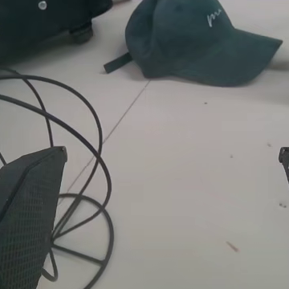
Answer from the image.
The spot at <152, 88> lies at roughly 48.2 cm from the camera.
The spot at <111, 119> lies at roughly 43.7 cm from the camera.
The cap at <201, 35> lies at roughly 46.9 cm from the camera.
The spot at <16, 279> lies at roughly 6.8 cm from the camera.
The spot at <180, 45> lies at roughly 47.0 cm from the camera.
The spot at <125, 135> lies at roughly 40.6 cm from the camera.
